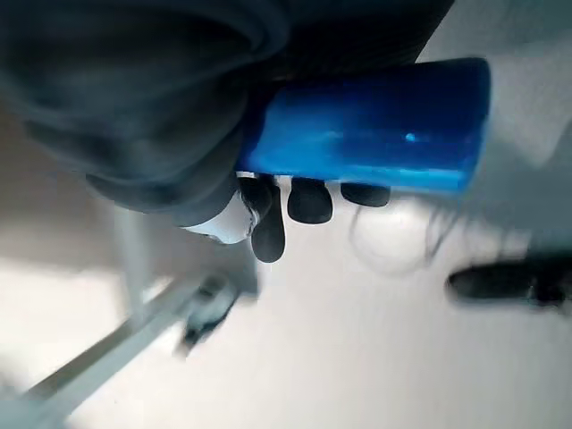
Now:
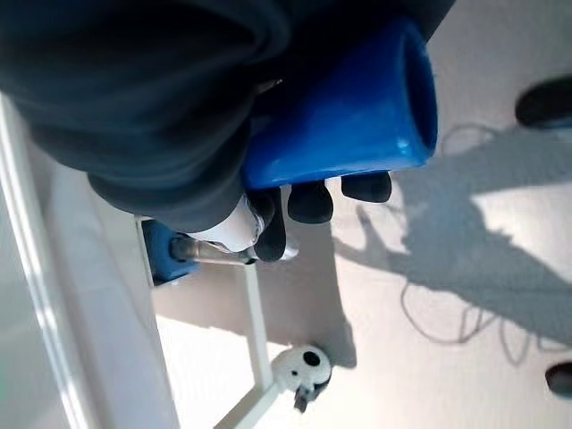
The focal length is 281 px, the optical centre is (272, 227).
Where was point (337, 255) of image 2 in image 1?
hidden
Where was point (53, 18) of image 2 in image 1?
on the gripper
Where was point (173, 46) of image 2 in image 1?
on the gripper
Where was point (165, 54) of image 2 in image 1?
on the gripper
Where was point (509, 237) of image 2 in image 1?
hidden
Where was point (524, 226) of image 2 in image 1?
hidden
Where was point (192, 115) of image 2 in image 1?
on the gripper
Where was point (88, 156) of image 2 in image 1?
on the gripper
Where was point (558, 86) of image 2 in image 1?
out of view
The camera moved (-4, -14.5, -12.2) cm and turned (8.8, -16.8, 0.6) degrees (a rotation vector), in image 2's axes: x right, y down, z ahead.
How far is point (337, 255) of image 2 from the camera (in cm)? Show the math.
Match in image 1: hidden, so can't triangulate
Estimated depth ≈ 61.8 cm
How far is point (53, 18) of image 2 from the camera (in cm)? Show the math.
Match in image 1: it moves with the camera, so can't triangulate
Estimated depth ≈ 3.8 cm
